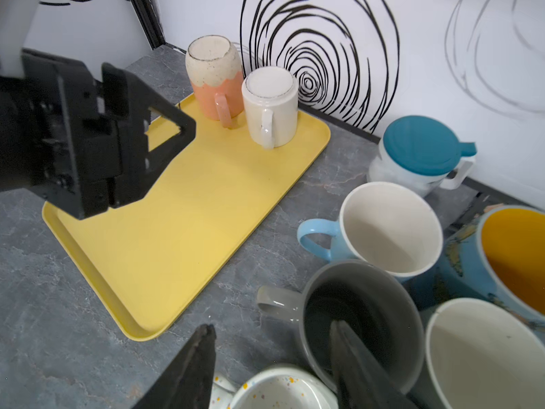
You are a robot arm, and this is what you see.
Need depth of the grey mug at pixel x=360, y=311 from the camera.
I'd say 22.9 cm.
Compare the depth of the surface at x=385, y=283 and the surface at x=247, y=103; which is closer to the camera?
I'd say the surface at x=385, y=283.
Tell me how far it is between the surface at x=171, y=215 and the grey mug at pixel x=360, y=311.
Looks like 26.3 cm.
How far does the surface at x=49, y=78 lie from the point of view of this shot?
Maybe 9.2 cm.
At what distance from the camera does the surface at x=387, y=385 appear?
Looks like 6.1 cm.
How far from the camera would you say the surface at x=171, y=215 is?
Roughly 32.2 cm.
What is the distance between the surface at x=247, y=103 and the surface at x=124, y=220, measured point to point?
Approximately 23.2 cm.
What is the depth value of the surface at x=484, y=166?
Maybe 33.9 cm.
